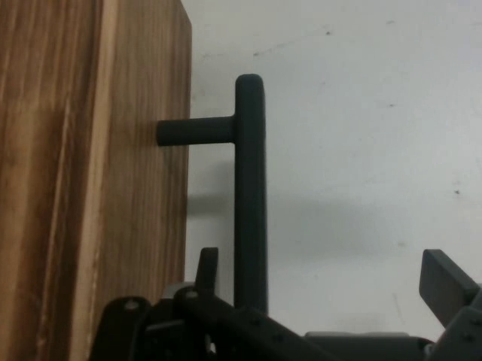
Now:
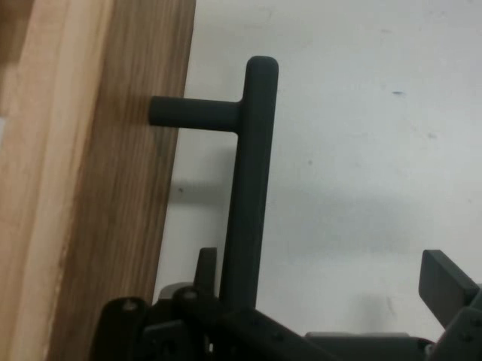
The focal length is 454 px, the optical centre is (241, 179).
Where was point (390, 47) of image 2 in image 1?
out of view
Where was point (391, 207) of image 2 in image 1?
out of view
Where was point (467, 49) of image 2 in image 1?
out of view
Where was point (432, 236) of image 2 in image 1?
out of view
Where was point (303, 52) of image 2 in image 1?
out of view
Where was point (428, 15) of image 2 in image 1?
out of view
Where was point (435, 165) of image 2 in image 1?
out of view
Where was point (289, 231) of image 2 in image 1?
out of view
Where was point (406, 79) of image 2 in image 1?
out of view
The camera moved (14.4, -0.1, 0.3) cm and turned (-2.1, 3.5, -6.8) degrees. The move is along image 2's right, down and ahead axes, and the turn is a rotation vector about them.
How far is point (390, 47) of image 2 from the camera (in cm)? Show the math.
In image 1: out of view, so can't triangulate
Estimated depth ≈ 28.3 cm
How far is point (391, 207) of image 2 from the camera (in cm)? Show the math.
In image 1: out of view, so can't triangulate
Estimated depth ≈ 25.7 cm
